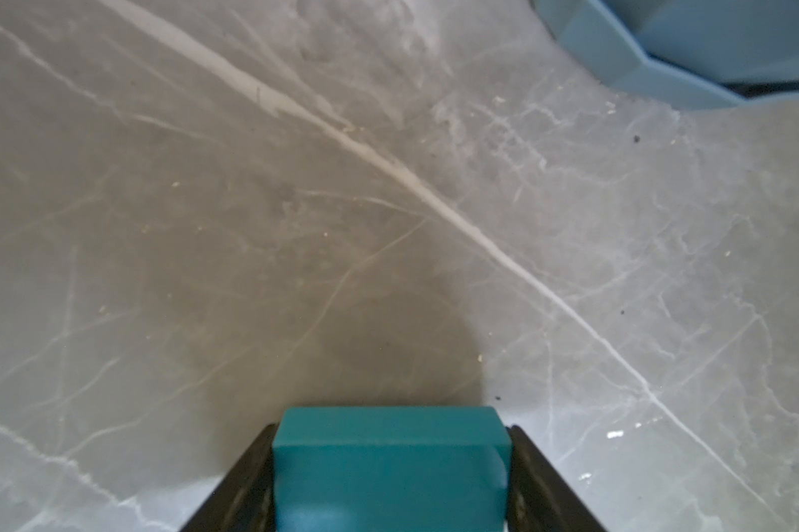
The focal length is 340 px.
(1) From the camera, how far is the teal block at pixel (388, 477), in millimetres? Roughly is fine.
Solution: 82 mm
